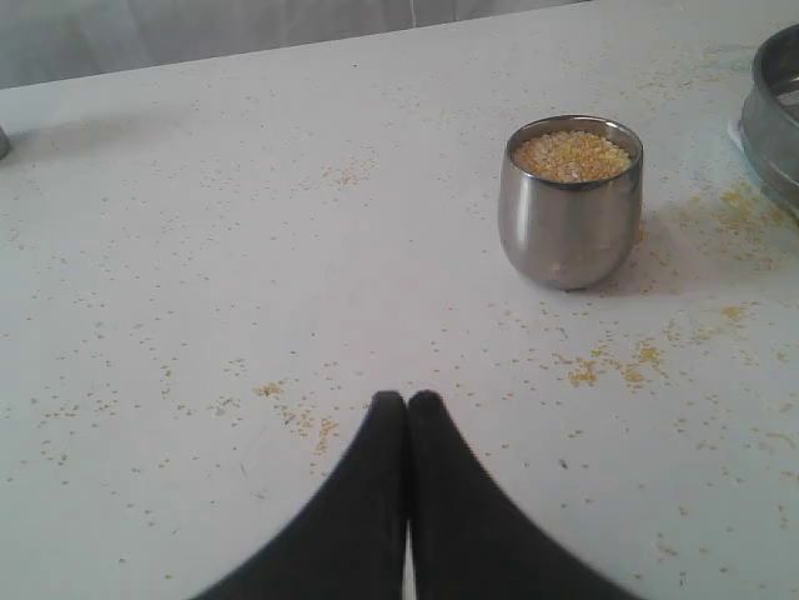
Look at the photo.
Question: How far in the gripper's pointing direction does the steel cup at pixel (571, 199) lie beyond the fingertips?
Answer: 18.3 cm

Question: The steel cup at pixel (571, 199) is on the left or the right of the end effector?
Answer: right

